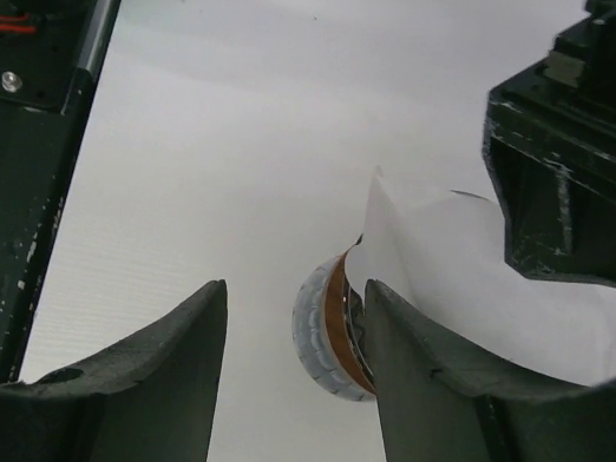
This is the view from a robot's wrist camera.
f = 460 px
### I'm wondering how far pixel [220, 397] is from pixel [365, 47]. Measure in inches.
12.8

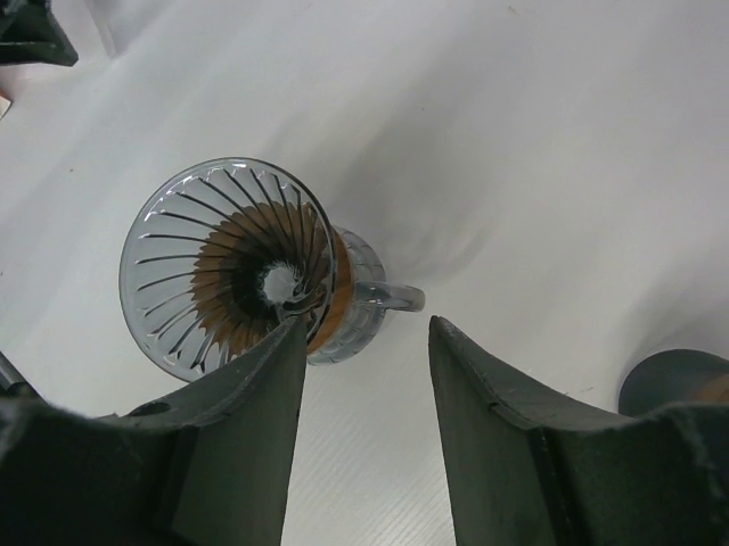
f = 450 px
### I'm wondering how far pixel [365, 89] is from pixel [300, 234]. Measure in inches.
7.6

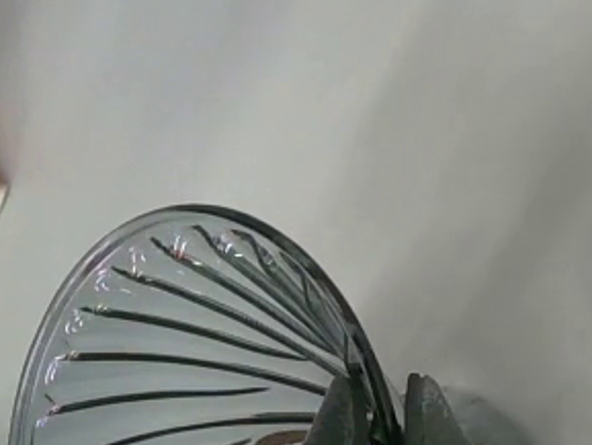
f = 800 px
### I'm wondering how far pixel [392, 183] is from pixel [15, 337]. Measure in inches.
11.9

